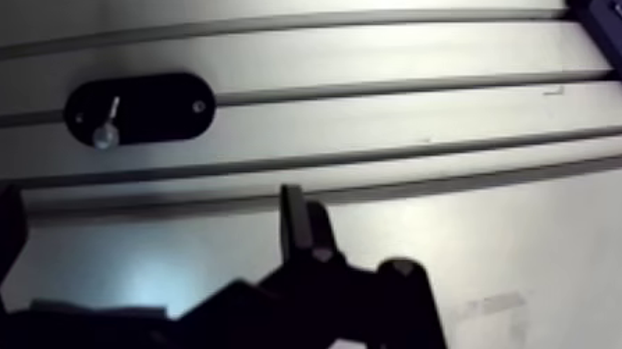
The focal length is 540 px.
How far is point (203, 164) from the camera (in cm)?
38.4
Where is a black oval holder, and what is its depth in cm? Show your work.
Location: (167, 106)
Endpoints: (63, 117), (215, 103)
Apparent size = sqrt((215 - 63)^2 + (117 - 103)^2) = 153 px
Actual size: about 10.7 cm
Depth = focal length * actual size / apparent size = 540 * 10.7 / 153 = 37.8 cm
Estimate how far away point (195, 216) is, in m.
0.38
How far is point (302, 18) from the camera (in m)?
0.35
